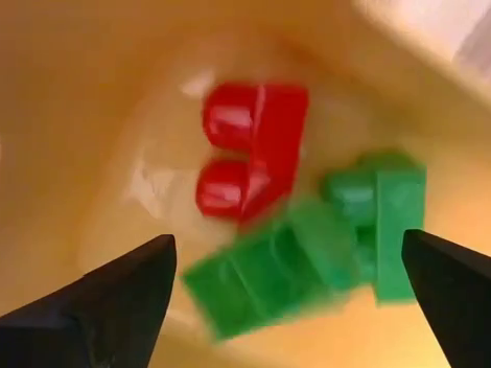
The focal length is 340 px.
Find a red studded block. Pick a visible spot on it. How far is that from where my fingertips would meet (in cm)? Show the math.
Where the fingertips would meet: at (283, 251), depth ≈ 11.0 cm
Red studded block: at (253, 113), depth ≈ 12.9 cm
Forward = object depth − fingertip depth = 12.9 − 11.0 = 1.9 cm
Right of the fingertips ≈ -1.0 cm
Down from the fingertips ≈ -4.9 cm
Total distance = √(forward² + right² + down²) = √(1.9² + (-1.0)² + (-4.9)²) = 5.3 cm
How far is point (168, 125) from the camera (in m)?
0.154
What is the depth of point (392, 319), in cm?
19.8
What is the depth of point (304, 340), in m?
0.203
